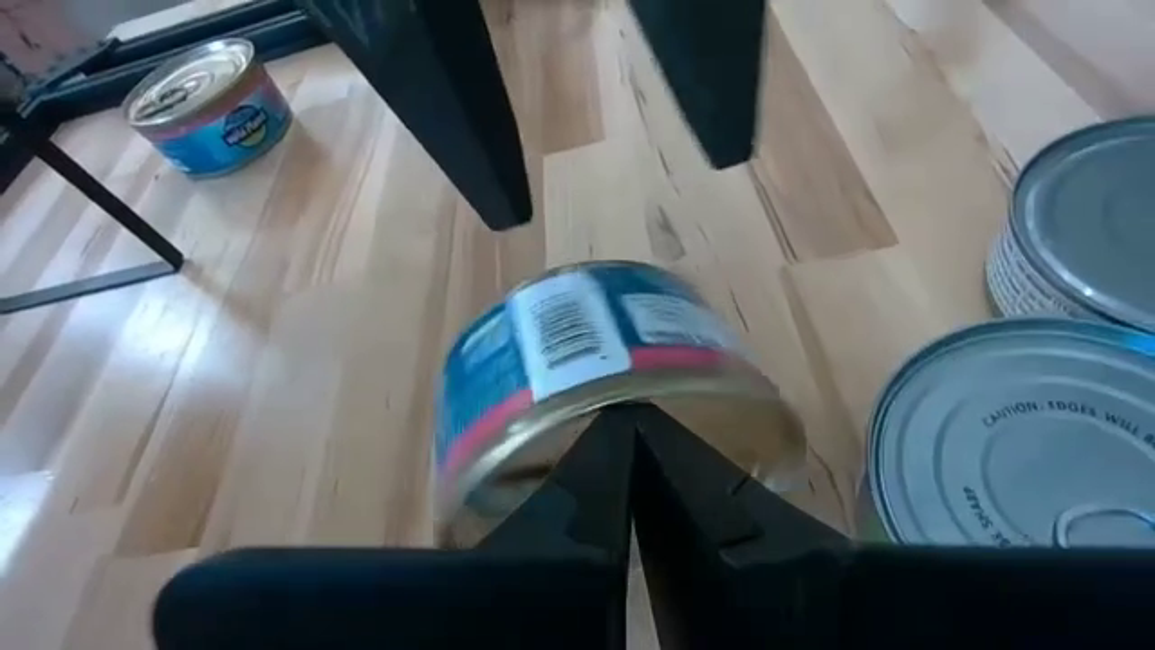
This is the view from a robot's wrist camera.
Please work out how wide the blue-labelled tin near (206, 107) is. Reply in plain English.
Measured across, the blue-labelled tin near (206, 107) comes to 7.7 cm.

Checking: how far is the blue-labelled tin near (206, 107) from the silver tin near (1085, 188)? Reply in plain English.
Between the blue-labelled tin near (206, 107) and the silver tin near (1085, 188), the distance is 40.5 cm.

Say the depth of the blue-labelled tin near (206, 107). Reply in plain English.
The blue-labelled tin near (206, 107) lies at roughly 33.1 cm from the camera.

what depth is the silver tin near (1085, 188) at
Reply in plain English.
From the lens, the silver tin near (1085, 188) is about 16.8 cm away.

